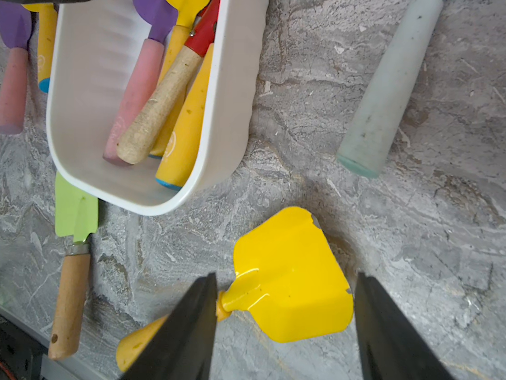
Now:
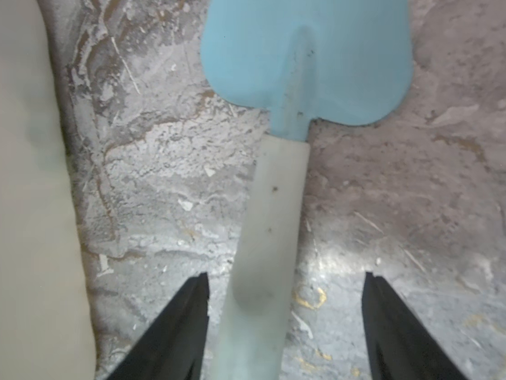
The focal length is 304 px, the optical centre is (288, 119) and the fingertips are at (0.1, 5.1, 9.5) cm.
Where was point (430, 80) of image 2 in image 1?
out of view
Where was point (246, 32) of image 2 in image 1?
out of view
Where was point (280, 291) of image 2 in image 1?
[410, 74]
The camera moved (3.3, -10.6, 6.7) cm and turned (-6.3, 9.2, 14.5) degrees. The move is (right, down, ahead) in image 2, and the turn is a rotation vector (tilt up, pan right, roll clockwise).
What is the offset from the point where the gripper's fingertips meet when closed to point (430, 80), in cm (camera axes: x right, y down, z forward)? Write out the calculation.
In image 1: out of view, so can't triangulate
Depth by eye ≈ 10.4 cm
Right of the camera = (x − centre x) × depth / focal length = (430 − 288) × 10.4 / 304 = 4.9 cm
Down from the camera = (y − centre y) × depth / focal length = (80 − 119) × 10.4 / 304 = -1.3 cm
From the fingertips = (right, down, depth) − fingertips = (4.9, -1.3, 10.4) − (0.1, 5.1, 9.5) = (4.8, -6.4, 0.9) cm
Would the fingertips close on that exact spot? no
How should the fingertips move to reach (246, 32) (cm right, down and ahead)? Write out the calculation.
In image 1: out of view, so can't triangulate
Depth by eye ≈ 11.2 cm
Right of the camera ≈ -1.5 cm
Down from the camera ≈ -3.0 cm
From the fingertips = (right, down, depth) − fingertips = (-1.5, -3.0, 11.2) − (0.1, 5.1, 9.5) = (-1.6, -8.1, 1.7) cm
Would the fingertips close on that exact spot? no
